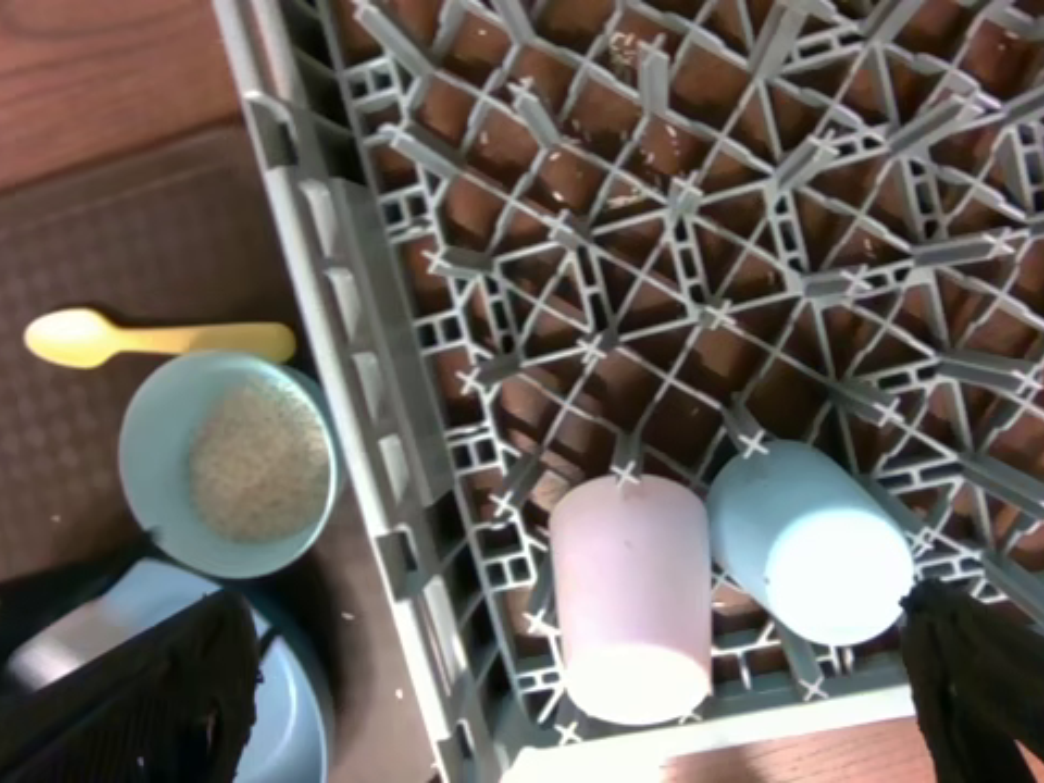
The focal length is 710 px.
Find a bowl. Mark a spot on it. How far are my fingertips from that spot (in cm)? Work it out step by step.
Where the fingertips would meet: at (563, 647), depth ~ 9.5 cm
Bowl: at (183, 390), depth ~ 37.5 cm
Ahead = object depth - fingertip depth = 37.5 - 9.5 = 28.0 cm
Right of the fingertips ~ -20.3 cm
Down from the fingertips ~ -3.4 cm
Total distance = sqrt(ahead**2 + right**2 + down**2) = sqrt(28.0**2 + (-20.3)**2 + (-3.4)**2) = 34.8 cm
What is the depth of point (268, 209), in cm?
39.1
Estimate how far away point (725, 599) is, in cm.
37.7
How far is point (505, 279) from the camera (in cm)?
36.4
